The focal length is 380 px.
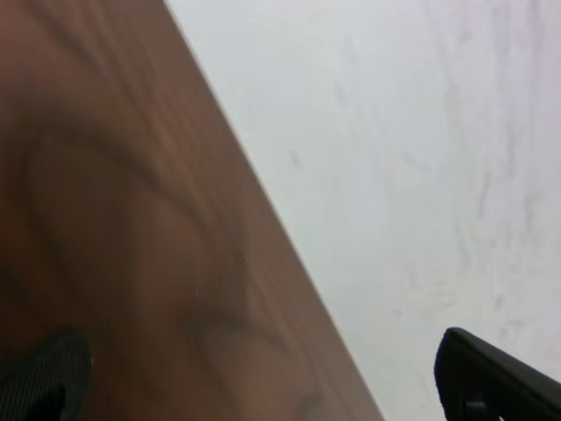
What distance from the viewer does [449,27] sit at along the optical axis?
19.6cm

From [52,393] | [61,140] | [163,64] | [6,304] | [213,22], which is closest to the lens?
[52,393]

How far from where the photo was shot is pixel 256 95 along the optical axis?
230 mm

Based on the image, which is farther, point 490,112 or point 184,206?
point 490,112

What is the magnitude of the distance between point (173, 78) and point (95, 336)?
4.89 inches

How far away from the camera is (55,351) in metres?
0.079

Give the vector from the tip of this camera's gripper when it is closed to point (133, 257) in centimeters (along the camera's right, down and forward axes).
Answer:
(-5.2, -1.5, 5.3)

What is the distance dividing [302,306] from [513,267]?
0.530 feet

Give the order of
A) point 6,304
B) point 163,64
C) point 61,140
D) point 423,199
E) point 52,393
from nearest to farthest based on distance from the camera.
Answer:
point 52,393
point 6,304
point 61,140
point 163,64
point 423,199

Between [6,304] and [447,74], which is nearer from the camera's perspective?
[6,304]

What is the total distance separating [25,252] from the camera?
0.110 metres

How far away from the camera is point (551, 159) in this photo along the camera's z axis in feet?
0.767

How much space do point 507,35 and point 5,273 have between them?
0.238m

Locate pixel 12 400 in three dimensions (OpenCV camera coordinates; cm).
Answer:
(-4.9, 3.5, 6.6)

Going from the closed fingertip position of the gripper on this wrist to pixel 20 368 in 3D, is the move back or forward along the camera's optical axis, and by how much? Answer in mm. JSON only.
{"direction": "back", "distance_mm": 27}

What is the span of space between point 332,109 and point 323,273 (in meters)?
0.144

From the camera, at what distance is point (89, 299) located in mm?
128

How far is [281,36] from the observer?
0.682ft

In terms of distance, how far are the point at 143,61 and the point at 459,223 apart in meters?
0.229

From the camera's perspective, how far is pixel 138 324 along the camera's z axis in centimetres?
14.6

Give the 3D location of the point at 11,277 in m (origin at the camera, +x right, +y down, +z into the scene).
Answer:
(-0.078, 0.020, 0.105)

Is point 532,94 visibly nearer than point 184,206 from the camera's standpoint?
No

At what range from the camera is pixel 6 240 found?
0.345ft

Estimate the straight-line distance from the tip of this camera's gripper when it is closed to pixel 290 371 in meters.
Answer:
0.183

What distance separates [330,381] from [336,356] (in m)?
0.027

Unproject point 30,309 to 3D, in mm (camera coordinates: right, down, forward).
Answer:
(-75, 30, 109)

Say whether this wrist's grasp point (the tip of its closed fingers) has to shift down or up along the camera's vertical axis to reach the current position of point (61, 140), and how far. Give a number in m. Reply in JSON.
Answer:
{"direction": "up", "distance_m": 0.058}
